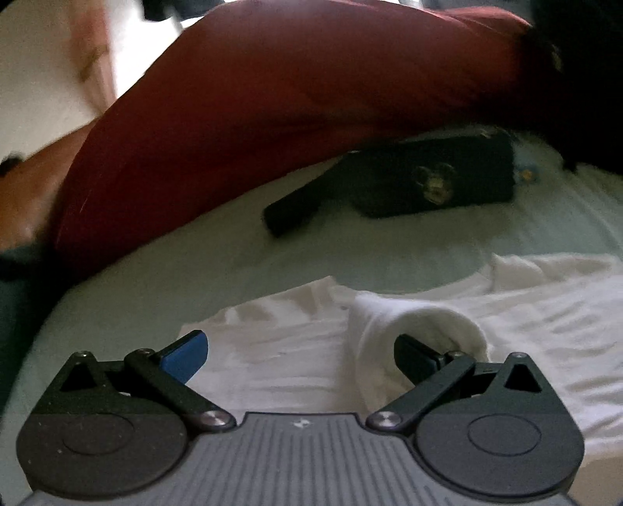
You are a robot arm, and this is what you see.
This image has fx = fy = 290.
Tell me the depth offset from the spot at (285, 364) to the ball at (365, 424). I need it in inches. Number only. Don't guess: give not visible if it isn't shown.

not visible

Give a pixel on a black Mickey Mouse pouch, and its distance along the optical axis in inches. Don't guess: give not visible if it isn't shown.

(428, 182), 11.4 in

